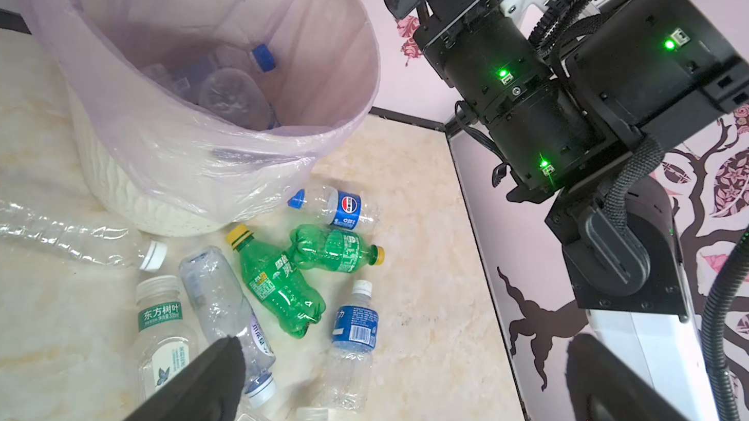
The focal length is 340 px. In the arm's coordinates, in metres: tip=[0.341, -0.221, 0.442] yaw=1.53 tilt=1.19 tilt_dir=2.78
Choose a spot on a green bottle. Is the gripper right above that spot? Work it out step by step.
Green bottle: at (275, 281)
Going straight down, the gripper lands at: (152, 410)
Offset right in the image ≈ 0.085 m
Offset up in the image ≈ 0.129 m
Image right, in the arm's axes = (cos(yaw), sin(yaw)) = (cos(1.53), sin(1.53)) = (0.041, 0.999)
Image up, in the arm's axes = (-sin(yaw), cos(yaw)) = (-0.999, 0.041)
Move = offset right · image right + offset up · image up = 0.085 · (0.041, 0.999) + 0.129 · (-0.999, 0.041) = (-0.125, 0.090) m
New position = tip + move = (0.341, -0.221) + (-0.125, 0.090) = (0.216, -0.131) m
Length of the move = √((-0.125)² + 0.090²) = 0.154 m
Lined up (within 0.02 m)? 0.154 ≥ 0.02, so no
